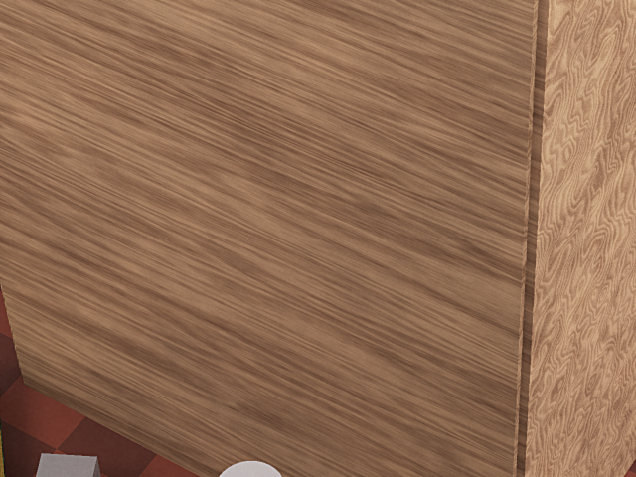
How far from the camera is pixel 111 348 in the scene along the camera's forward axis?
123.6 cm

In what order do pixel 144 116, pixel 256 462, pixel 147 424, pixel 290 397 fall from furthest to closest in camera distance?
1. pixel 147 424
2. pixel 290 397
3. pixel 144 116
4. pixel 256 462

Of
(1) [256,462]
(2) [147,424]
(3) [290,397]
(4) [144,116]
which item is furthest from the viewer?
(2) [147,424]

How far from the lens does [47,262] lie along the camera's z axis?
1.213 metres

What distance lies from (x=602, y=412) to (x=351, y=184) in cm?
25.3

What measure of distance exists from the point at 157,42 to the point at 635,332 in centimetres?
32.7

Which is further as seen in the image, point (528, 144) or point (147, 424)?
point (147, 424)

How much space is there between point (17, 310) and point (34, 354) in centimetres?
3.8

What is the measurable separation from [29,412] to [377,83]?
0.469 m

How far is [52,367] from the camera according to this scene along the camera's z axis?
4.249ft

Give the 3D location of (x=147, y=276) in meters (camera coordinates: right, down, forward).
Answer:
(-0.094, 0.021, 1.159)

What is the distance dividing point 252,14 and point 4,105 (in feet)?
0.733

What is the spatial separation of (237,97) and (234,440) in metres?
0.289

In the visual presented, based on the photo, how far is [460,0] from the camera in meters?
0.869

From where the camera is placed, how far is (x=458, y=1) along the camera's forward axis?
0.870 metres

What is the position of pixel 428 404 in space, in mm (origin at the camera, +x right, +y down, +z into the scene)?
(57, 85, 1082)

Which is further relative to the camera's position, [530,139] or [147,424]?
[147,424]

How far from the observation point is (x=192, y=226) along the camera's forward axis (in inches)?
43.26

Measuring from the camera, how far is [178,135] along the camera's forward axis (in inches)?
41.38

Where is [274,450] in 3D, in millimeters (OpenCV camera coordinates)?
(-25, 121, 1205)

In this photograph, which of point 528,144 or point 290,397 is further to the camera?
point 290,397

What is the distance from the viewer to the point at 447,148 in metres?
0.937

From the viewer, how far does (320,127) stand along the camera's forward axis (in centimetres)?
98.0
